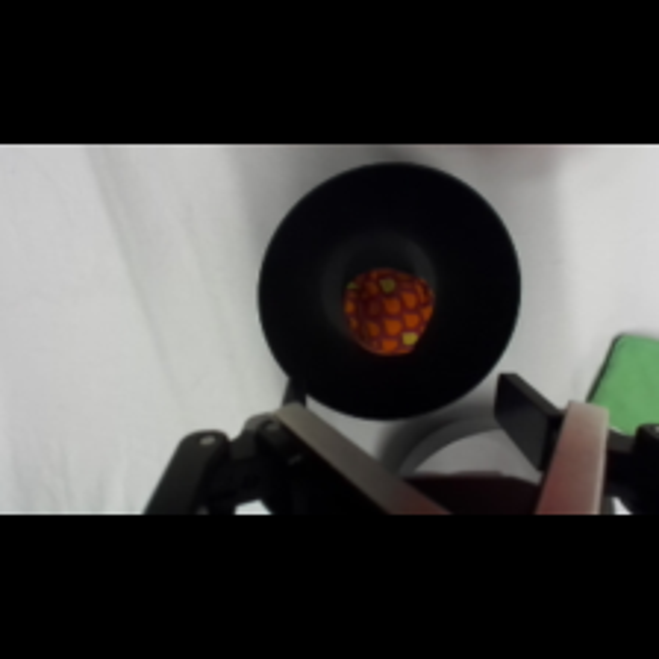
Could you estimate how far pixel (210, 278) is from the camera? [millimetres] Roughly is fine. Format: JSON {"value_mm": 300}
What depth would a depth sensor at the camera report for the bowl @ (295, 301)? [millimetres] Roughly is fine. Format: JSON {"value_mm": 279}
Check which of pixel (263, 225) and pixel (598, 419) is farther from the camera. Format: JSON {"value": "pixel (263, 225)"}
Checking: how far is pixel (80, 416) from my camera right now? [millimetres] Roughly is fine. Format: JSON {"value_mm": 331}
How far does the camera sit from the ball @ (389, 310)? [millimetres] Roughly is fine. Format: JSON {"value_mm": 282}
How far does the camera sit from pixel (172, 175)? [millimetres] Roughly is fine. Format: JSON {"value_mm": 283}
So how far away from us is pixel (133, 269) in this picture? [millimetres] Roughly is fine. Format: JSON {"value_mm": 300}
